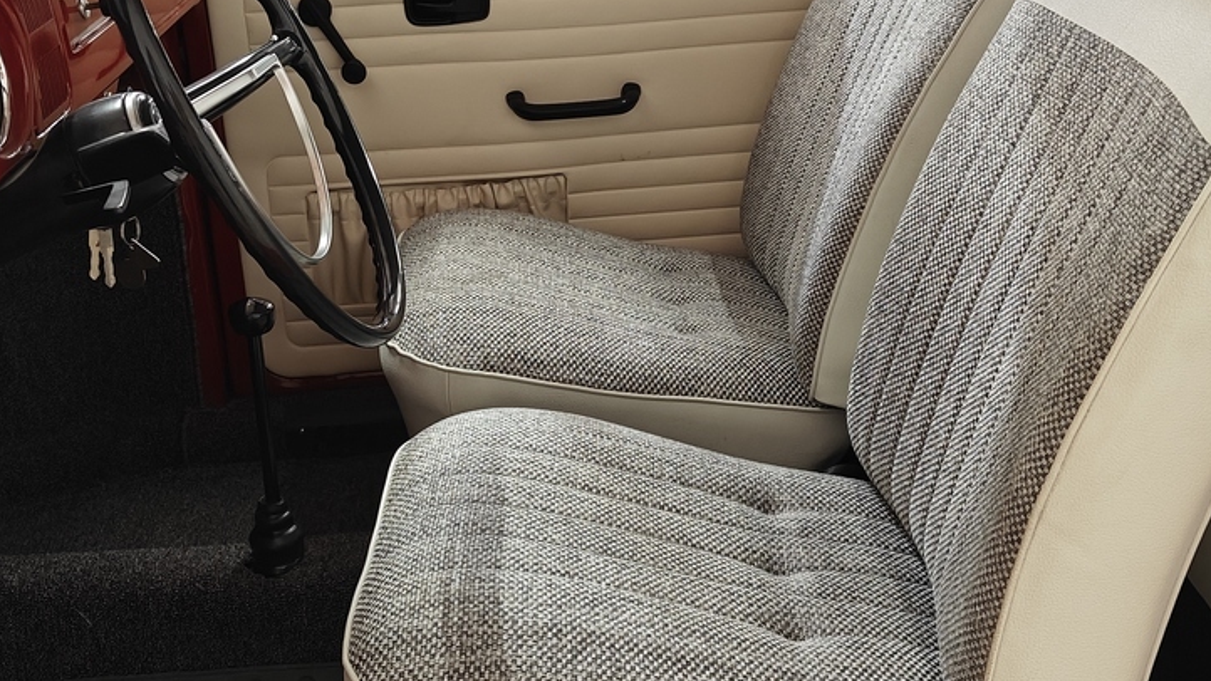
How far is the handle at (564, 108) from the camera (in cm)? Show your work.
Opposite edges: (507, 105), (640, 96)
Real size ≈ 16.6 cm
Size in pixels = sqrt((640 - 507)^2 + (105 - 96)^2) = 133 px
Focal length ≈ 1670 px
Depth = focal length * real size / size in pixels = 1670 * 16.6 / 133 = 208.4 cm
